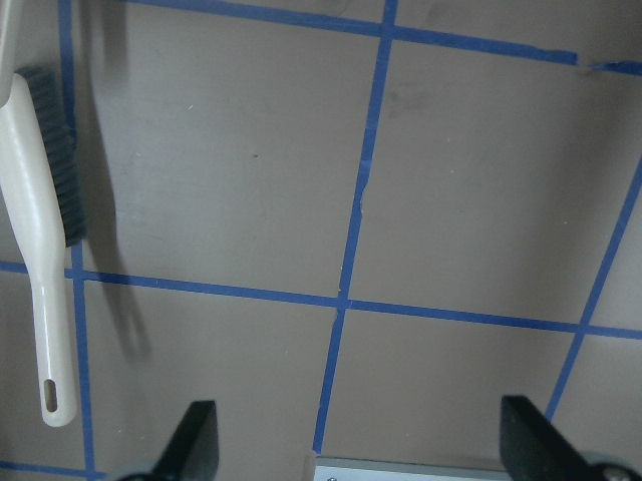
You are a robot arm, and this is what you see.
Q: Is the spot at (x=552, y=120) less than 18 centimetres away from where the picture was taken? Return JSON.
A: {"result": false}
Q: How far does the spot at (x=484, y=136) lie from the point of view of this shot, in centimetres? Return JSON.
A: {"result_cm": 38}
Q: The spot at (x=177, y=383) is how far from the camera, in centimetres? Return JSON.
A: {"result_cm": 47}
Q: how far away is the spot at (x=401, y=122) from the camera in this shot
Give it in centimetres. Return JSON.
A: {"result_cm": 38}
Q: What distance separates the spot at (x=563, y=95) from the camera, in centimetres? Return JSON.
A: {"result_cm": 37}
Q: What's the z-distance of the spot at (x=558, y=76) from the camera, in centimetres? Return JSON.
A: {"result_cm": 37}
